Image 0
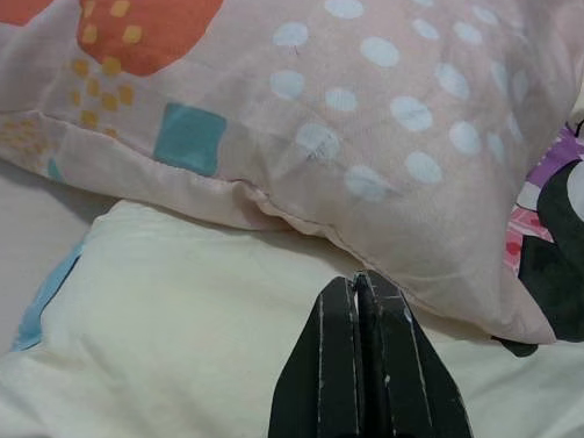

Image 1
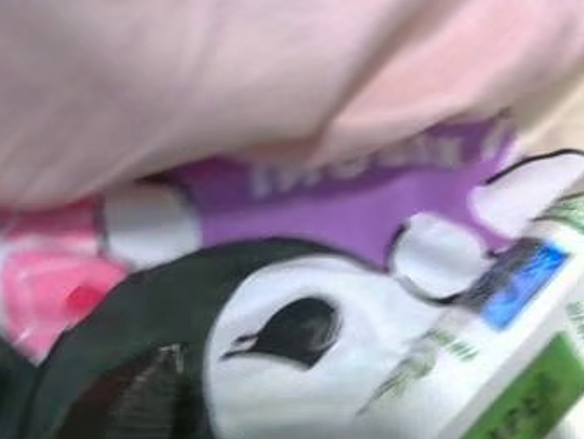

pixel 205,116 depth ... 13.0 cm
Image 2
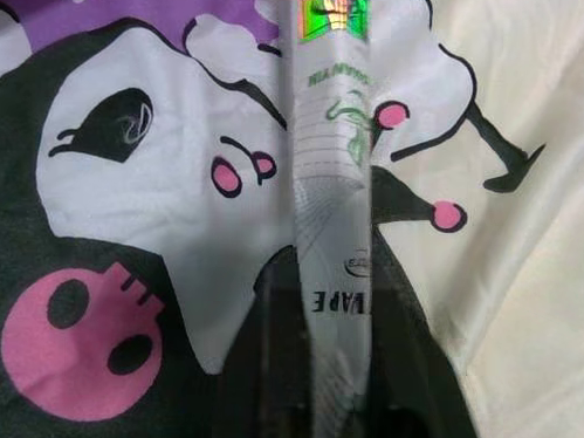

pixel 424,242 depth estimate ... 11.9 cm
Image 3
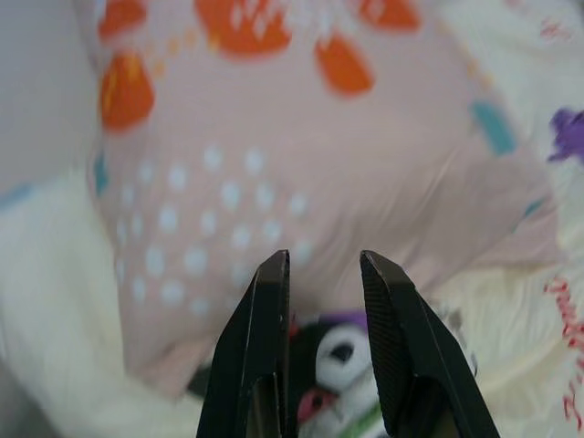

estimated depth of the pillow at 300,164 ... 24.2 cm
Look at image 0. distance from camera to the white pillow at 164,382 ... 16.5 cm
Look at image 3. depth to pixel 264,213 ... 23.5 cm
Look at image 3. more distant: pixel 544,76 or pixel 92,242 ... Pixel 544,76
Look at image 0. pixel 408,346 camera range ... 7.6 cm
